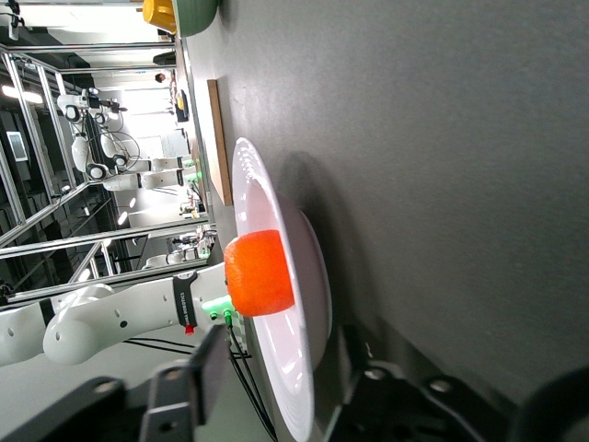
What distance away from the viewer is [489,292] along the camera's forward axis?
0.325 feet

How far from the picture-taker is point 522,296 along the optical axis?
3.49 inches

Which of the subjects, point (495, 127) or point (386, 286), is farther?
point (386, 286)

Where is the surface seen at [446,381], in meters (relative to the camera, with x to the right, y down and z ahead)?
(0.046, 0.048, 0.107)

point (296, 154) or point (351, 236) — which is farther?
point (296, 154)

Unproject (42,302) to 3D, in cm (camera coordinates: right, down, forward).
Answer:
(-55.2, 17.4, 76.6)

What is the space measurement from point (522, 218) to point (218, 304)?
71.1 centimetres

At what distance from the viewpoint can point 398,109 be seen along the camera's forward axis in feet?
0.41

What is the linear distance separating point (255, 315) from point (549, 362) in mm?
207

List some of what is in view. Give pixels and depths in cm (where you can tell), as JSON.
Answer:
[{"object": "plate", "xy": [267, 193]}, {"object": "orange", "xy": [259, 273], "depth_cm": 24.8}]

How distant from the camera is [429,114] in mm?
111

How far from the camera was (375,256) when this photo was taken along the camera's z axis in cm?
16.0

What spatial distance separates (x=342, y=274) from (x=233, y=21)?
1.064 ft

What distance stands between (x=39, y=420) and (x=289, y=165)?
20.5 centimetres

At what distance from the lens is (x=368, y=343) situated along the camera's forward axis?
0.583 ft

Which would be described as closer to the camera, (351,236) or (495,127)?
(495,127)

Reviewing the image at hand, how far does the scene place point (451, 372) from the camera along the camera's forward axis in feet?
0.39

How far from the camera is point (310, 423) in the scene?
0.576 feet
